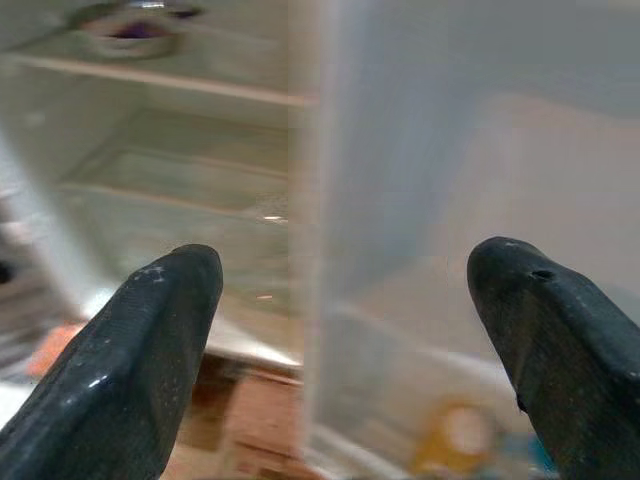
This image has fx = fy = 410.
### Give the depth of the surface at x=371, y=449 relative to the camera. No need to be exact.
It's about 43 cm away.

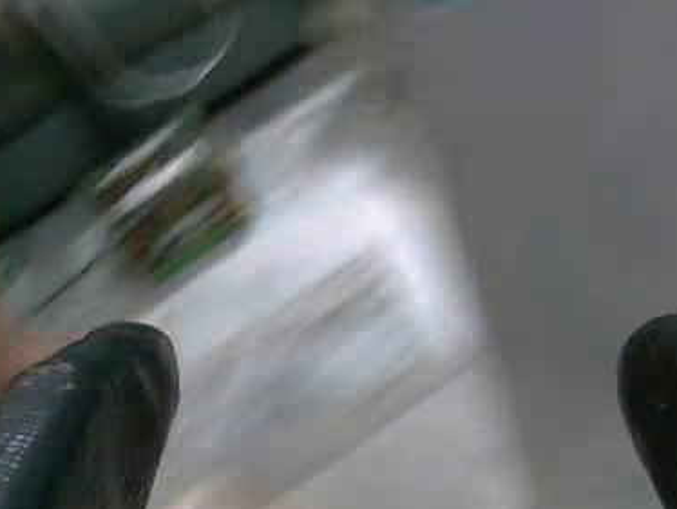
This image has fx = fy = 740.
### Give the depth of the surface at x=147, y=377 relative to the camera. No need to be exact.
It's about 9 cm away.

